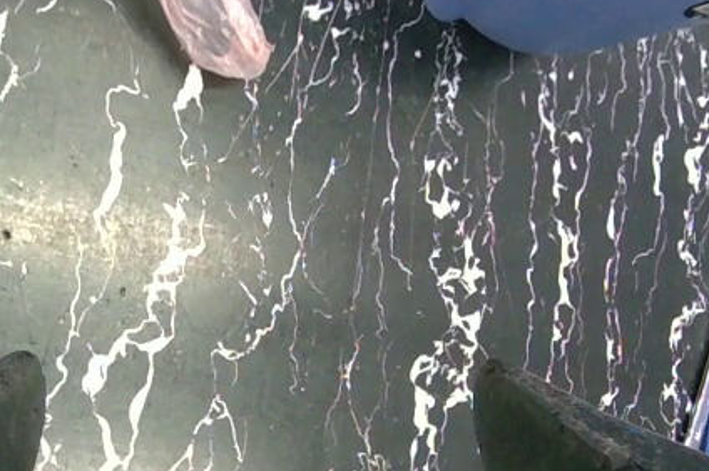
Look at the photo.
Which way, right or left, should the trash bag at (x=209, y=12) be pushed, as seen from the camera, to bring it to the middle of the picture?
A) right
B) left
A
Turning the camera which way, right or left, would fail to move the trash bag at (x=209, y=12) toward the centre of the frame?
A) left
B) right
B
